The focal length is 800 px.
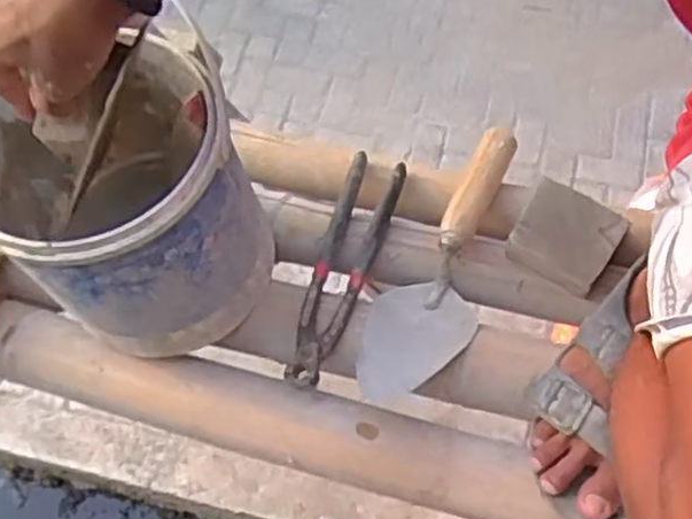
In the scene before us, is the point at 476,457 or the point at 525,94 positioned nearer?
the point at 476,457

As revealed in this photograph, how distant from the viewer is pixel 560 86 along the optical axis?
89.78 inches

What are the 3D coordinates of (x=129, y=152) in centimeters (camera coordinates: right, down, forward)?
(-17.5, -8.8, 68.1)

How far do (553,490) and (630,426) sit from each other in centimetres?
26.4

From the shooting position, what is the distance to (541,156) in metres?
2.20

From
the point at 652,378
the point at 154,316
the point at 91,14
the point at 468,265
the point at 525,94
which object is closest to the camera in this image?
the point at 652,378

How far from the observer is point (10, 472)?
7.602 feet

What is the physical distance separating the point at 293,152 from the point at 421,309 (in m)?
0.19

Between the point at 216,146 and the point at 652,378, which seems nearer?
the point at 652,378

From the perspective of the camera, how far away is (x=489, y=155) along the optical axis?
0.67 meters

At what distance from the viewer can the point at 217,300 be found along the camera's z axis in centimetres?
61.4

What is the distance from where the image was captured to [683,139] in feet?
1.59

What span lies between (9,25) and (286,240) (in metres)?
0.30

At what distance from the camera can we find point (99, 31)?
45.0 cm

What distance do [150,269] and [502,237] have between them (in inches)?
11.55

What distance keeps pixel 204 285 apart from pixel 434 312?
0.18 m

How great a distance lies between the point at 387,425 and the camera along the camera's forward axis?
629mm

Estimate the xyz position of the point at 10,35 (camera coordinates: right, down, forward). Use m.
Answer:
(-0.178, -0.120, 0.455)

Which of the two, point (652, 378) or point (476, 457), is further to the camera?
point (476, 457)

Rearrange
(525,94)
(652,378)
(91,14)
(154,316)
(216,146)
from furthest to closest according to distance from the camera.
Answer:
(525,94) → (154,316) → (216,146) → (91,14) → (652,378)

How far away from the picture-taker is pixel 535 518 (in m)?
0.59

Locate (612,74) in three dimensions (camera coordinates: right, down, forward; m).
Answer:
(0.770, -0.537, 2.248)

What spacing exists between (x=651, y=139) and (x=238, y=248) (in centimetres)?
182.8
